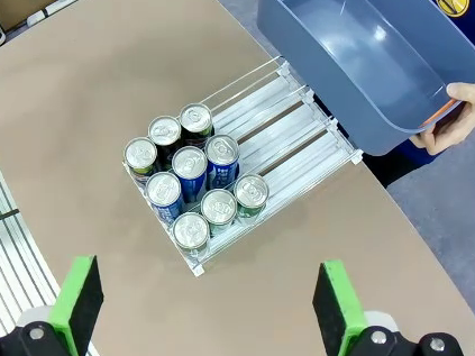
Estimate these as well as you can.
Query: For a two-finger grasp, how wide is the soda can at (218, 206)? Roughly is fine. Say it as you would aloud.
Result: Five centimetres
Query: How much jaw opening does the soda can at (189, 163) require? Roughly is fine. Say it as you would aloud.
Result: Four centimetres
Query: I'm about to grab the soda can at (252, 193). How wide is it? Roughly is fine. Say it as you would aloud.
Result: Five centimetres
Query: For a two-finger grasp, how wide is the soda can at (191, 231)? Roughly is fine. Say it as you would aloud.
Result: Five centimetres
